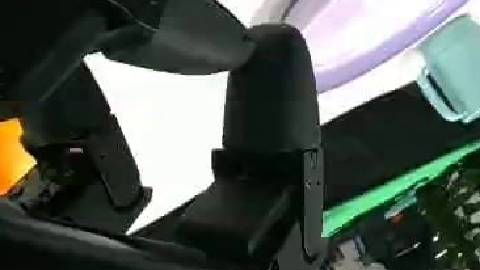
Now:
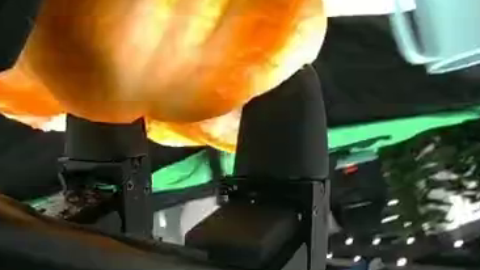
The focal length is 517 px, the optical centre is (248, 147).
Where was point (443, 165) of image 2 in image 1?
[474, 188]
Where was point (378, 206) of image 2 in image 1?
[425, 246]
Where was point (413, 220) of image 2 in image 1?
[463, 250]
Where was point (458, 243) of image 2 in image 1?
out of view
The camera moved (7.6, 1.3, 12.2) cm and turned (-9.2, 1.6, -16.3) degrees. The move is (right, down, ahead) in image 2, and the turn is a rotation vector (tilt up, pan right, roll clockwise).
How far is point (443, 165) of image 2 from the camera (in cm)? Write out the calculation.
In image 1: (474, 188)
Lens distortion: small
Corrected for the turn = (474, 188) rotated by (9.2, -1.6, 16.3) degrees = (447, 165)
Parallax in x = 447 - 443 = 4 px, too small to triangulate
Depth ≈ 408.6 cm
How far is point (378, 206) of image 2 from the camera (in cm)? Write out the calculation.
In image 1: (425, 246)
Lens distortion: small
Corrected for the turn = (425, 246) rotated by (9.2, -1.6, 16.3) degrees = (383, 204)
Parallax in x = 383 - 378 = 5 px, too small to triangulate
Depth ≈ 418.2 cm
